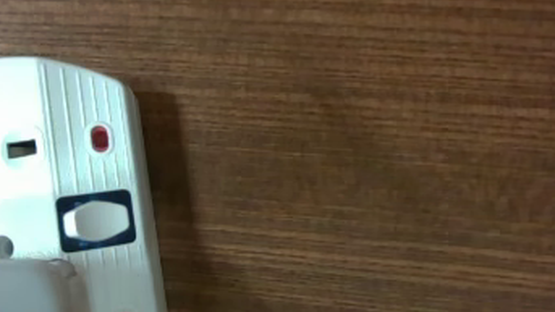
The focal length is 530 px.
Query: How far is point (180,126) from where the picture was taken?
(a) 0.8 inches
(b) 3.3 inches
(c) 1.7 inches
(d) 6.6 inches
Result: (d) 6.6 inches
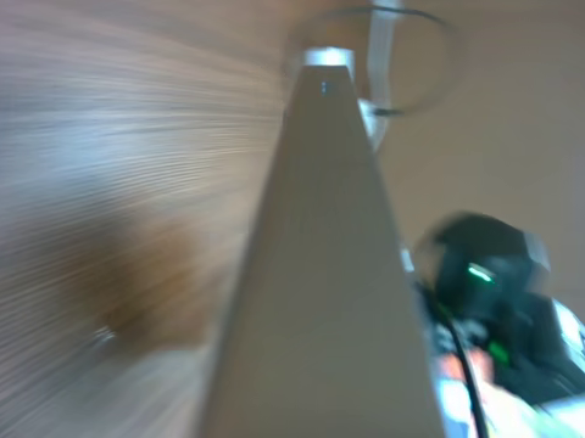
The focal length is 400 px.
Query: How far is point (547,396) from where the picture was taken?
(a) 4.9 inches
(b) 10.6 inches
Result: (b) 10.6 inches
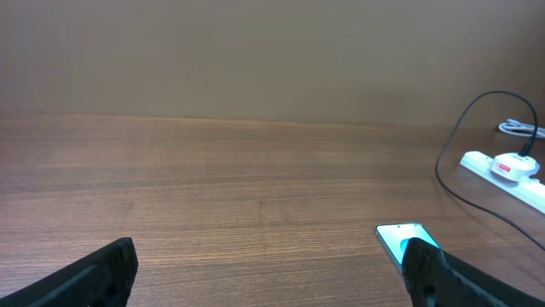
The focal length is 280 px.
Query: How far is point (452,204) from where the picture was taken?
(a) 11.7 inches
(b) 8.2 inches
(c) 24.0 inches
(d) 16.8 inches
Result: (d) 16.8 inches
